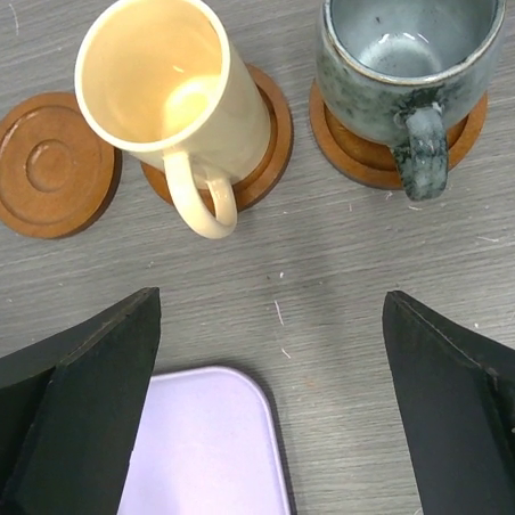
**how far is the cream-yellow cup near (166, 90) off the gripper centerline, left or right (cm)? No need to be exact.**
7 to the left

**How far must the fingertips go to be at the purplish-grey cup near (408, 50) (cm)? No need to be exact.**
21

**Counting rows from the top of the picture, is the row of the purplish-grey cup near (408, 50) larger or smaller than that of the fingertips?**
smaller

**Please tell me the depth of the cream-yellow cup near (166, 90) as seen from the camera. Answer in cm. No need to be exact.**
29

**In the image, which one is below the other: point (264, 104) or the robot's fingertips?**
the robot's fingertips

